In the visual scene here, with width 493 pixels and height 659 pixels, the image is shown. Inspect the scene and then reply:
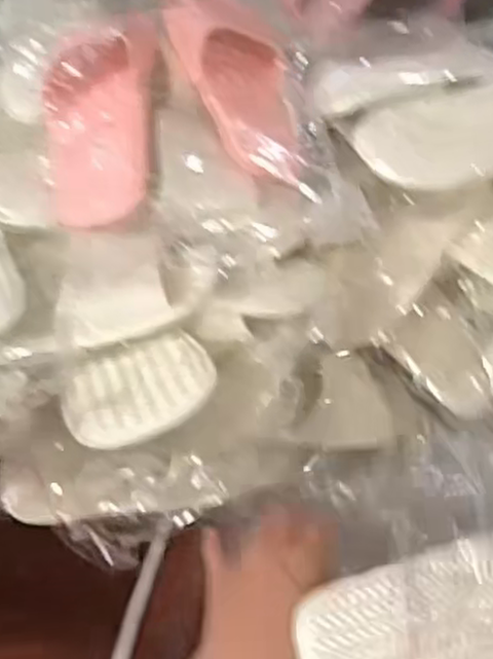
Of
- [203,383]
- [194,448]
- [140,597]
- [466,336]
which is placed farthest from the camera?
[466,336]

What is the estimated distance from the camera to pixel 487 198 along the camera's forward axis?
2.299 feet

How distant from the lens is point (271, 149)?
1.885ft

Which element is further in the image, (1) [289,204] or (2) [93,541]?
(1) [289,204]

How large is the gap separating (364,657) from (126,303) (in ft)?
0.905

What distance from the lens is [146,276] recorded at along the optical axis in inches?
21.45

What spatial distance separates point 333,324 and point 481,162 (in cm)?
21.8

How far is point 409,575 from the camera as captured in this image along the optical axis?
18.00 inches

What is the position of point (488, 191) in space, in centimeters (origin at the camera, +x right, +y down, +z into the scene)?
(23.5, -13.4, 70.3)

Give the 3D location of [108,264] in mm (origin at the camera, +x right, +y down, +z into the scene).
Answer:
(-100, -48, 543)

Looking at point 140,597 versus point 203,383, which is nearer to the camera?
point 203,383

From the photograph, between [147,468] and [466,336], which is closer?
[147,468]

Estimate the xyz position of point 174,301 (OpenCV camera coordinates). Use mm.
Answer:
(-53, -21, 547)

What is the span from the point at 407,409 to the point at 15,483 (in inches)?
12.79

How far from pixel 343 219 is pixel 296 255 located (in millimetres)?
53

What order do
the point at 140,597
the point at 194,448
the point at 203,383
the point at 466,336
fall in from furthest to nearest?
the point at 466,336 > the point at 194,448 > the point at 140,597 > the point at 203,383

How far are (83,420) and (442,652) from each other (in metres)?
0.253

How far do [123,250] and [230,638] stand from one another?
0.270m

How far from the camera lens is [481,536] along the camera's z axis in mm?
488

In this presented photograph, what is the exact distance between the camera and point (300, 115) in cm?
65.4

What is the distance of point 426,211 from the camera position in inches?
26.44

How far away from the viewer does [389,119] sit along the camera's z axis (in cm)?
66.8

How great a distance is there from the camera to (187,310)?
1.804ft
